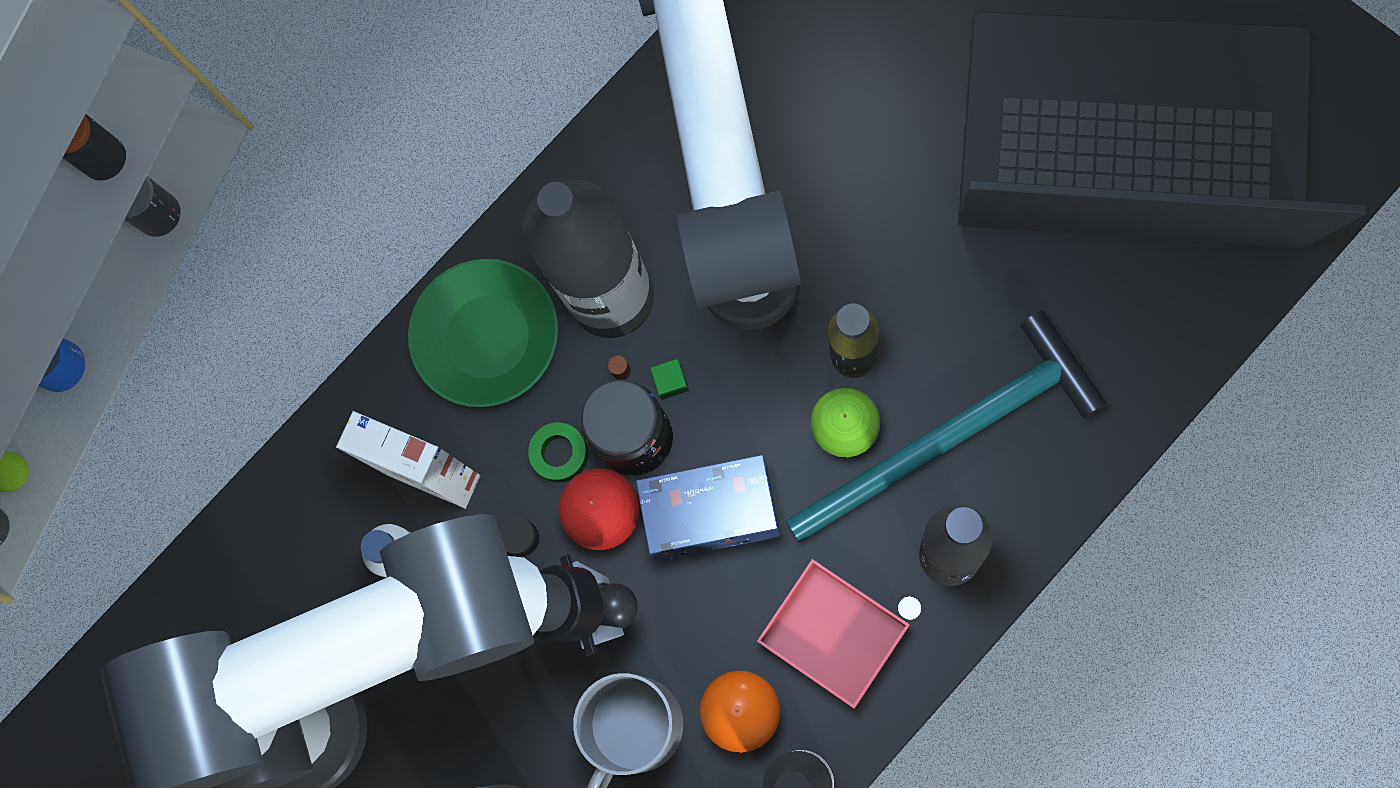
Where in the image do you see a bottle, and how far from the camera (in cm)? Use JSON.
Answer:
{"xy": [853, 341], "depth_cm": 151.0}

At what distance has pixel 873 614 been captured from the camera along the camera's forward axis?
5.168 feet

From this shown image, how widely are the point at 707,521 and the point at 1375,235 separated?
1339mm

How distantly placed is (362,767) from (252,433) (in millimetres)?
1016

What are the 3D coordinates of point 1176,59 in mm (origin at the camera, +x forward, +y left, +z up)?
(1648, -480, 337)

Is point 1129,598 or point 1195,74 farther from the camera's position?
point 1129,598

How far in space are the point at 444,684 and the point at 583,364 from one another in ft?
1.13

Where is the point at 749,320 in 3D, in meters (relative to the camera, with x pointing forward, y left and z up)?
(1.615, -0.049, 0.072)

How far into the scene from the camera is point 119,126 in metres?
2.39

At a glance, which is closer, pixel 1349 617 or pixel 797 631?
pixel 797 631

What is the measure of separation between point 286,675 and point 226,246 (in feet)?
4.77

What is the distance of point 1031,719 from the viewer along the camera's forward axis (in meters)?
2.30

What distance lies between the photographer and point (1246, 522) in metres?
2.33

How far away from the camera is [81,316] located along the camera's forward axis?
100.76 inches

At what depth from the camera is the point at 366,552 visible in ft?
4.99

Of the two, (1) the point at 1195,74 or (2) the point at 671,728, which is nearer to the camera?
(2) the point at 671,728

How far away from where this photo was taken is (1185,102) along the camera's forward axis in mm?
1639

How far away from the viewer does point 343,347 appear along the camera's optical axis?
8.243 feet
